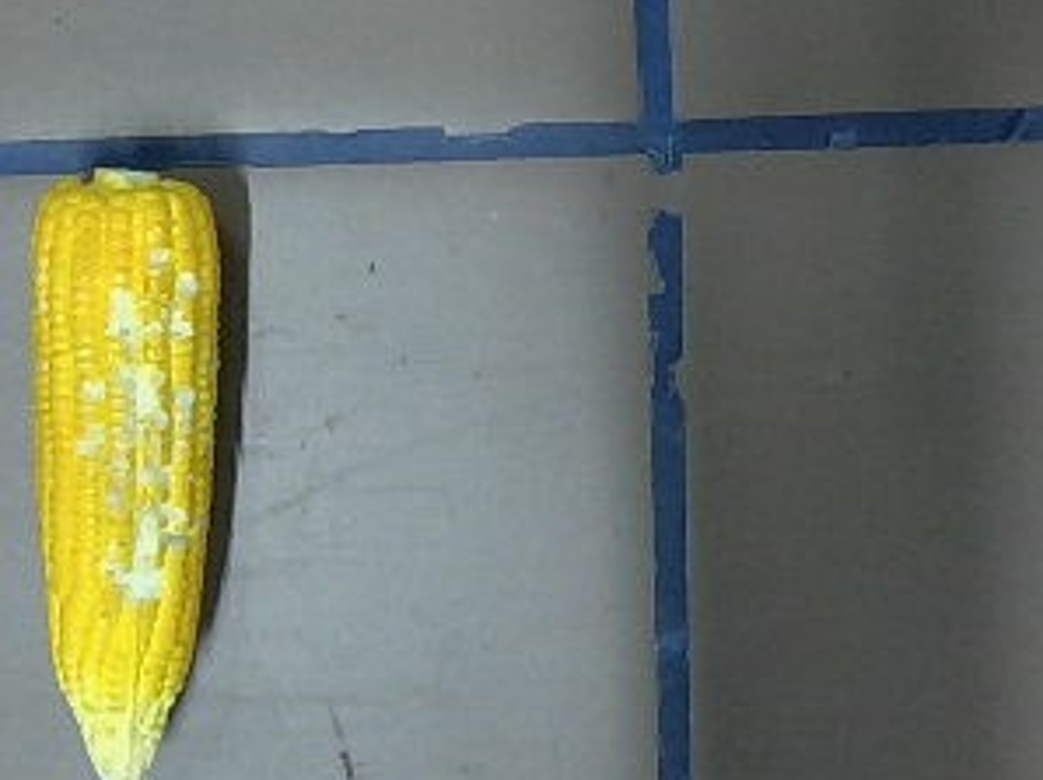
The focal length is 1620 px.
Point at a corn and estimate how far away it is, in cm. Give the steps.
Position in the image: (127, 239)
Opposite edges: (36, 480), (208, 480)
Apparent span = 208 - 36 = 172 px
Physical span: about 4.7 cm
Depth = focal length * physical span / apparent span = 1620 * 4.7 / 172 = 44.3 cm
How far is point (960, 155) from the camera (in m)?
0.47
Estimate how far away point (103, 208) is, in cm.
44.7
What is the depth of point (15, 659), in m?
0.51
